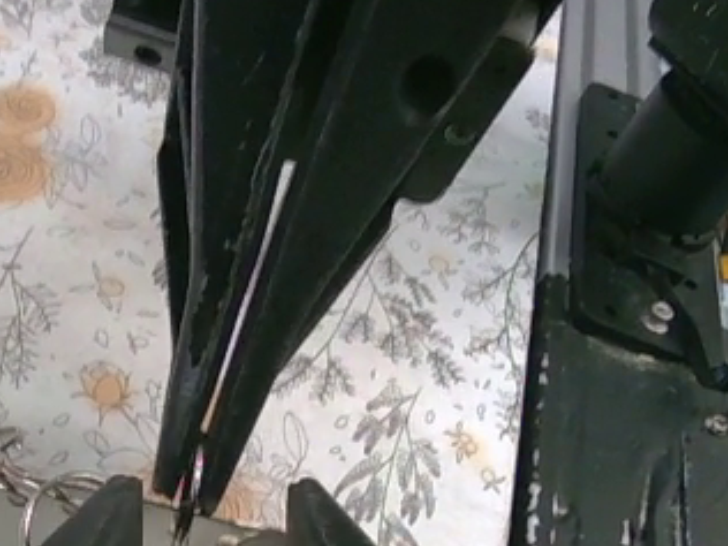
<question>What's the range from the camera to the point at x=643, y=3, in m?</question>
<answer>Depth: 0.671 m.</answer>
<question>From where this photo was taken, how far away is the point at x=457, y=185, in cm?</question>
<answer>It's 45.2 cm away.</answer>
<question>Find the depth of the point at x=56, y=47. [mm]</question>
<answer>Maybe 423 mm.</answer>
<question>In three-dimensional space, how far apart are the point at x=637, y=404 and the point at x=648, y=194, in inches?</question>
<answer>About 4.4 in, straight-line.</answer>
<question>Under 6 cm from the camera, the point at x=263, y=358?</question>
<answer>No.</answer>
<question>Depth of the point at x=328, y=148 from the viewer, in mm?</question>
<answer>Maybe 135 mm.</answer>
